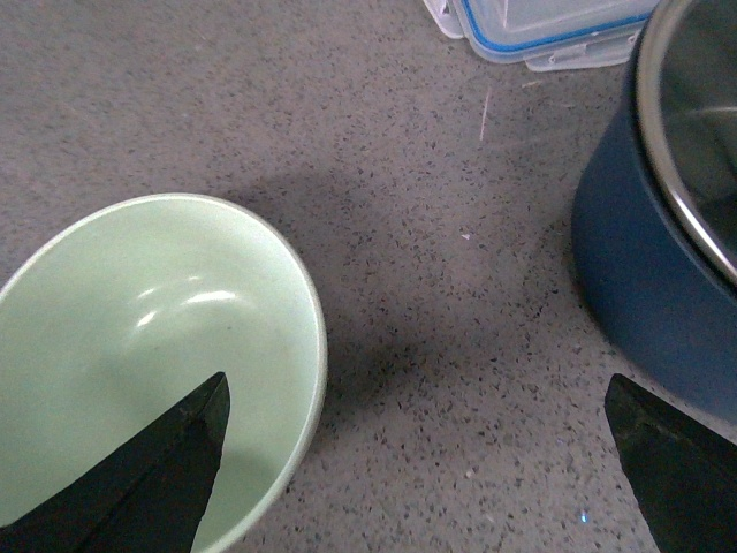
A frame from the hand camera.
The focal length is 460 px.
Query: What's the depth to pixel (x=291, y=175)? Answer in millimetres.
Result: 225
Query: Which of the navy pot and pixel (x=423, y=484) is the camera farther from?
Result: pixel (x=423, y=484)
